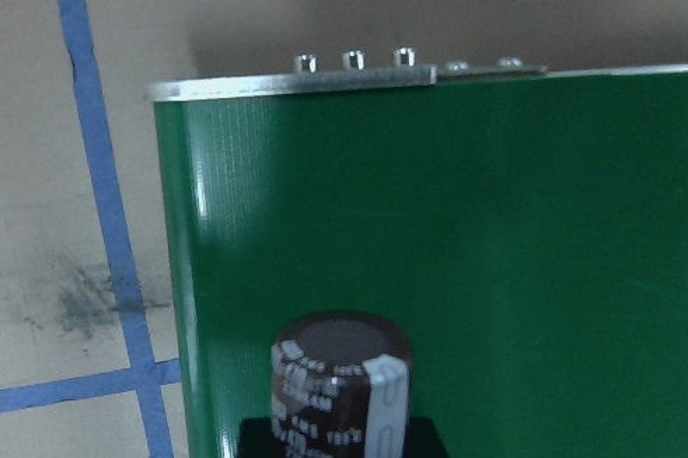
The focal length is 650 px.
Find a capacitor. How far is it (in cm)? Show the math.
Location: (341, 364)
Opposite edges: (274, 435), (403, 436)
Size in pixels = √((403 - 274)² + (436 - 435)²) = 129 px
Real size ≈ 2.7 cm
Distance = focal length × real size / size in pixels = 650 × 2.7 / 129 = 13.6 cm
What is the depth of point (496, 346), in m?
0.199
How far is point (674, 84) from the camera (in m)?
0.190
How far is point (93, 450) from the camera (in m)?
0.277
